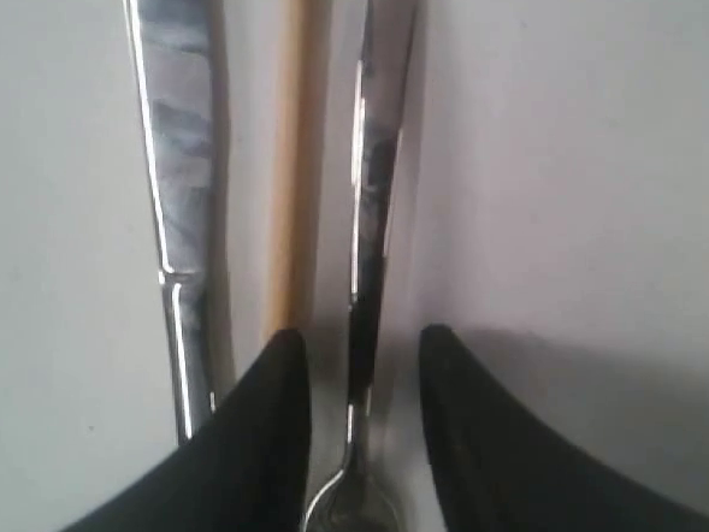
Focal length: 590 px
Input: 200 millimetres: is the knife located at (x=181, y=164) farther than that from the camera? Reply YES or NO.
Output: NO
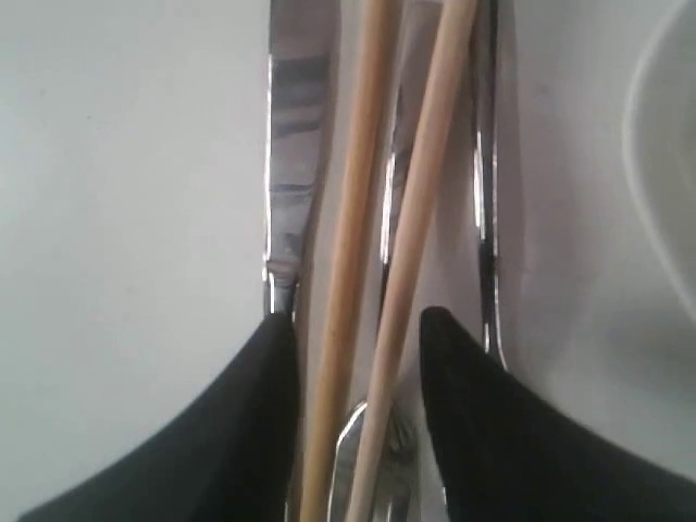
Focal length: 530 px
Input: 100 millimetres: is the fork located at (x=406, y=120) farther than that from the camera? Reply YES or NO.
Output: YES
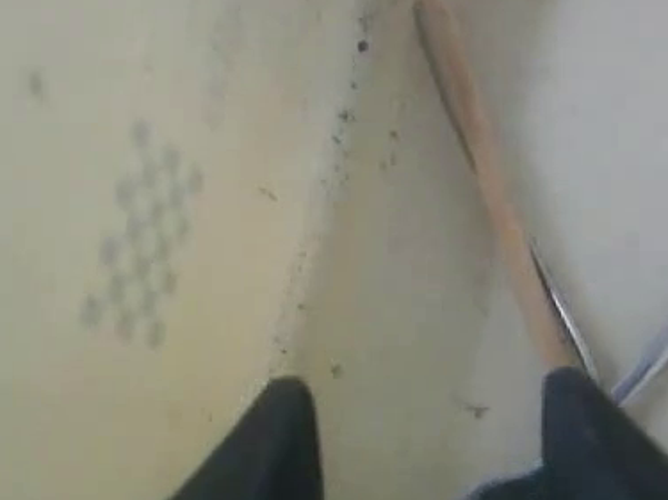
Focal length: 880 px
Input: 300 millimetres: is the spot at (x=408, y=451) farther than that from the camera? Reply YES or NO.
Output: NO
